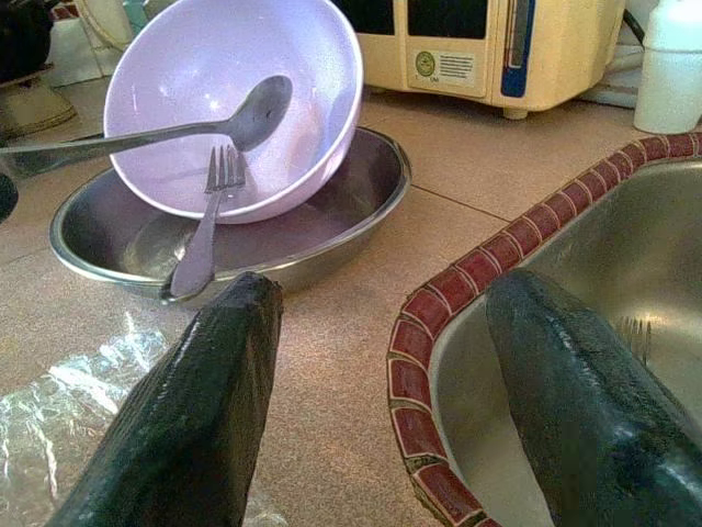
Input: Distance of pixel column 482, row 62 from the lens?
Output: 309 millimetres.
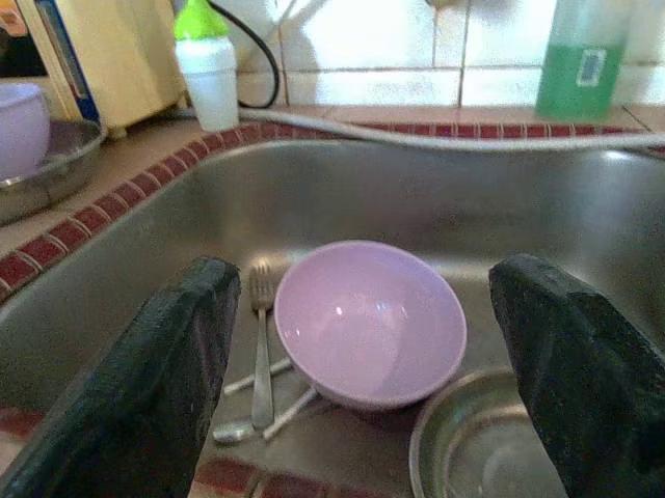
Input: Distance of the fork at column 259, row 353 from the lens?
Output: 355 millimetres.
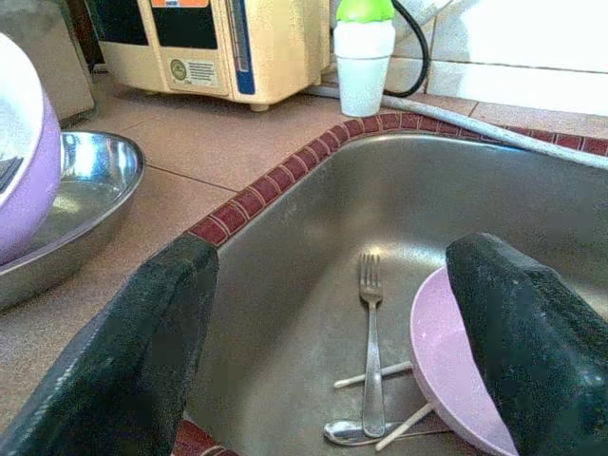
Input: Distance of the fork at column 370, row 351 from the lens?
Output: 320 millimetres.
